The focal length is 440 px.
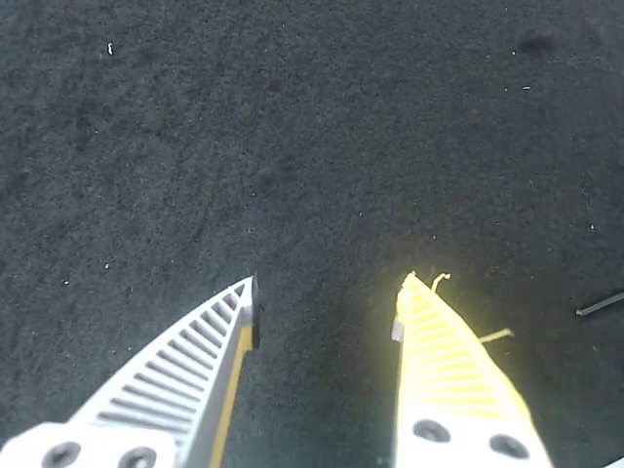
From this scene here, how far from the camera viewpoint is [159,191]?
0.209 m

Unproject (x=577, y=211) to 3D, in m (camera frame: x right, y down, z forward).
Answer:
(0.141, -0.008, 0.227)

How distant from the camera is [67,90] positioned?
0.750 ft

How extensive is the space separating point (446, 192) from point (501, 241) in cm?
3.5

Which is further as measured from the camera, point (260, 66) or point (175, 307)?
point (260, 66)

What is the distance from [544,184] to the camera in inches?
9.11

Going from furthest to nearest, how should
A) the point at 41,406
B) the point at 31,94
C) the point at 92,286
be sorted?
the point at 31,94 → the point at 92,286 → the point at 41,406

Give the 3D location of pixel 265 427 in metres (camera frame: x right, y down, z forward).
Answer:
(-0.013, 0.077, 0.172)

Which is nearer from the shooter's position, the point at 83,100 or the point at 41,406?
the point at 41,406

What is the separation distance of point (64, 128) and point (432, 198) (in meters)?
0.185

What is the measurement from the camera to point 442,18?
0.277 metres

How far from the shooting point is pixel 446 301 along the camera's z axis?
199 millimetres

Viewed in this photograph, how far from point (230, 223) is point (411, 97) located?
12.6 cm

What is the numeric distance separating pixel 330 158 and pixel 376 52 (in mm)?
81

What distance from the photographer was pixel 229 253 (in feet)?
0.654

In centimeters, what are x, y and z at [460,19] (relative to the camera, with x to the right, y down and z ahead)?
(10.0, -13.0, 27.8)

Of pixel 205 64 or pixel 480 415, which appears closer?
pixel 480 415

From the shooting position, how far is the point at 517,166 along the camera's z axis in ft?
0.771

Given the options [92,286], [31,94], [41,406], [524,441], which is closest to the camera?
[524,441]

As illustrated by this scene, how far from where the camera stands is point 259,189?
21.4 centimetres

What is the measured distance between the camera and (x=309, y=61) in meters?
0.252

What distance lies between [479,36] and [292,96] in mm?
127

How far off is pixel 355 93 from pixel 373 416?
164 millimetres
